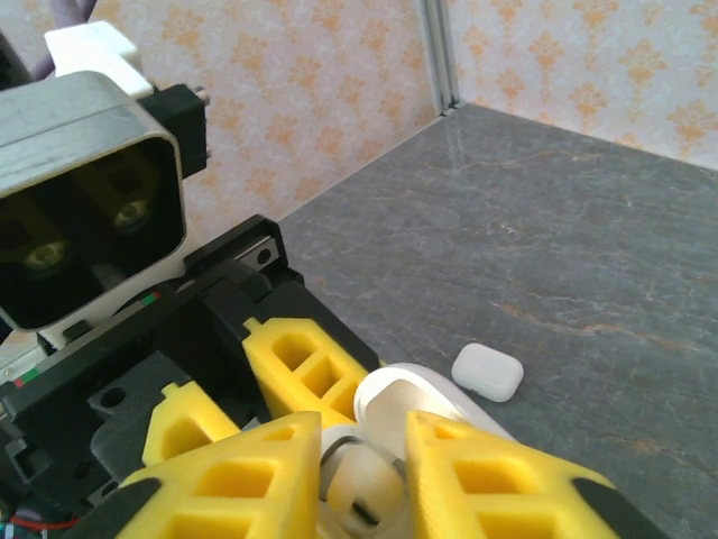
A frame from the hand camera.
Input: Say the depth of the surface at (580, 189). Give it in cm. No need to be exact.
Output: Around 55 cm.
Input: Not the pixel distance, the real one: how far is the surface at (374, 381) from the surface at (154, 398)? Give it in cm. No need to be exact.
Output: About 6 cm.
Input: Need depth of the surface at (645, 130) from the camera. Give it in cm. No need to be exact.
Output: It's roughly 58 cm from the lens.
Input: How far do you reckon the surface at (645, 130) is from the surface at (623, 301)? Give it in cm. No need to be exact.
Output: About 29 cm.
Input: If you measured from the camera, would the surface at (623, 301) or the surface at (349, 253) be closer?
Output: It's the surface at (623, 301).
